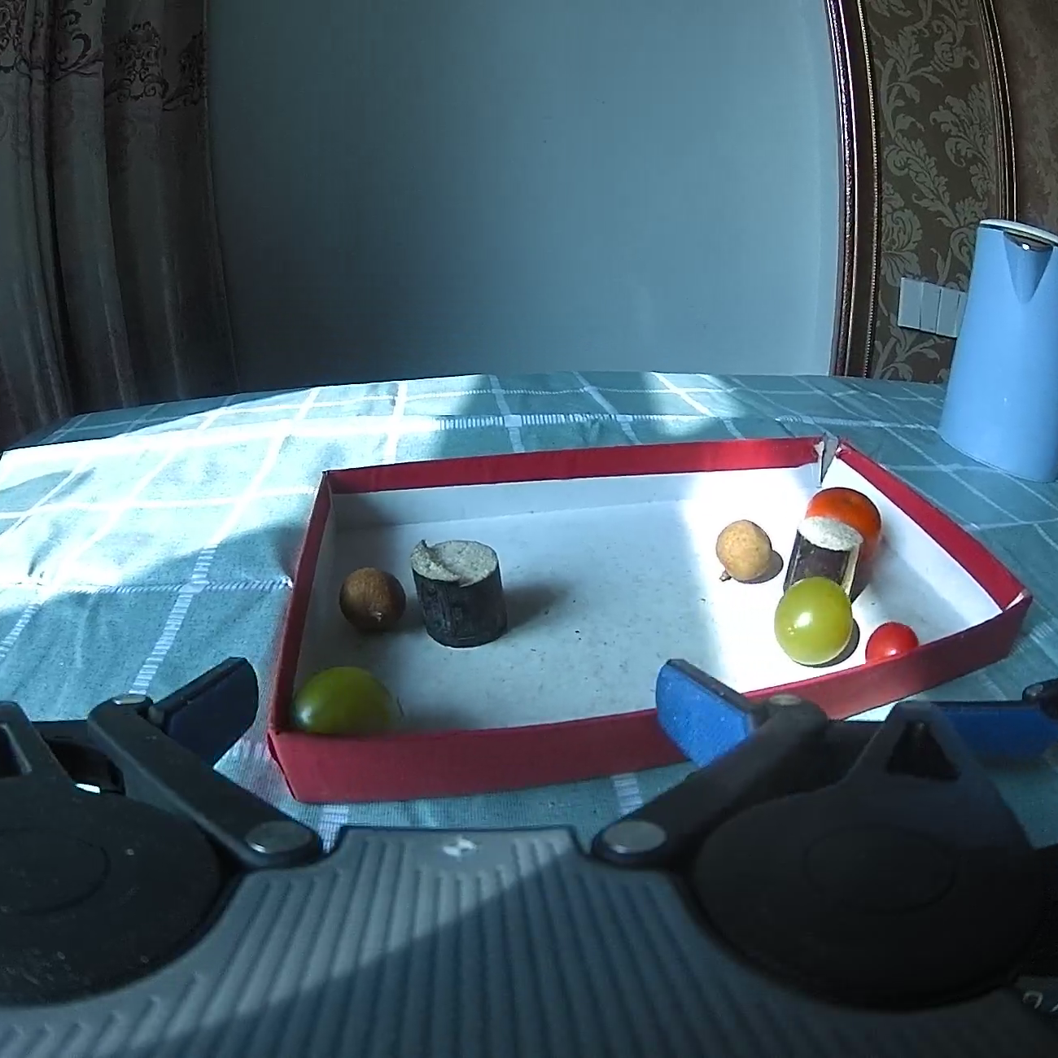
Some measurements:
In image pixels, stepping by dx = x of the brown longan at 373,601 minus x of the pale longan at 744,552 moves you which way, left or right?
left
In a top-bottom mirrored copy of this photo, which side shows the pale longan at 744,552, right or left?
right
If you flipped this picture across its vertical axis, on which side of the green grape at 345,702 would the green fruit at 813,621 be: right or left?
left
